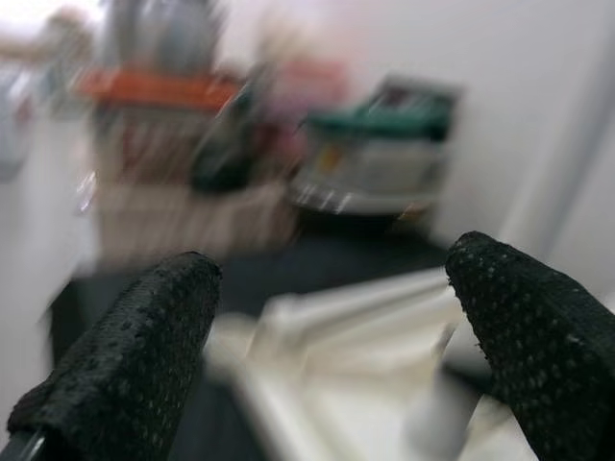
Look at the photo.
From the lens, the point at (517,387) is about 7.2 cm away.
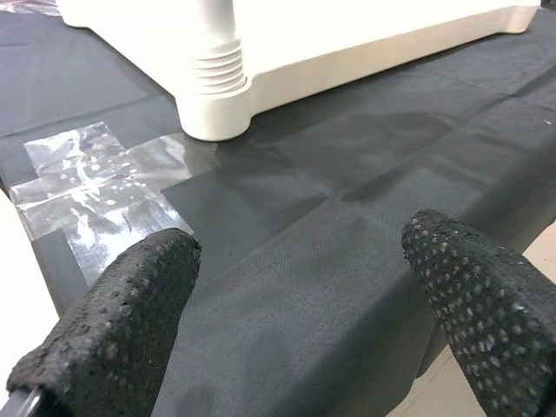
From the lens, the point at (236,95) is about 25.8 cm away.
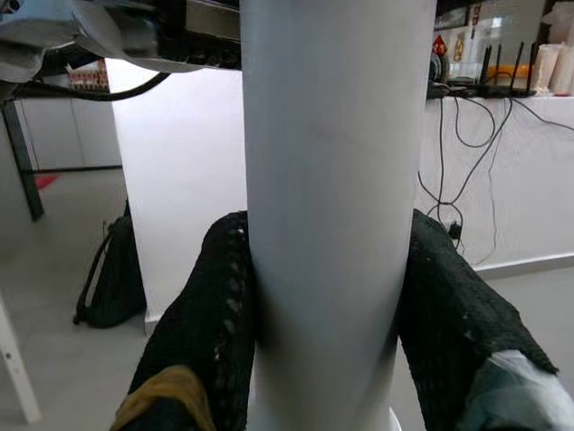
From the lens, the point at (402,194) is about 6.6 cm away.
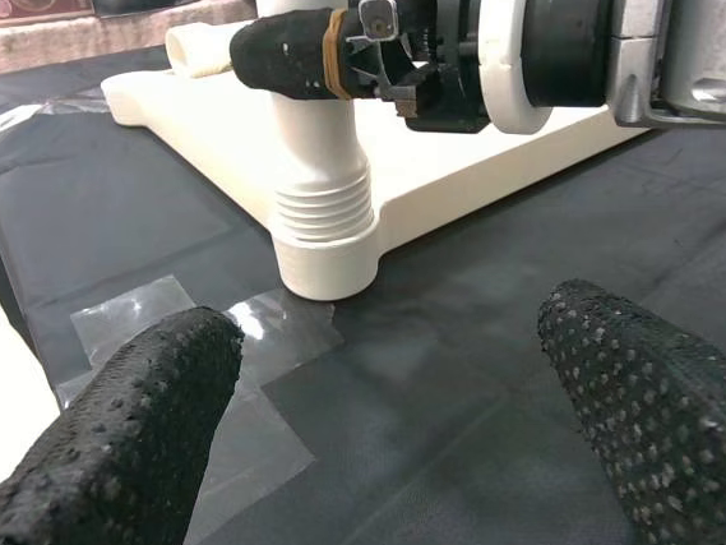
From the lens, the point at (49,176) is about 44.5 cm away.
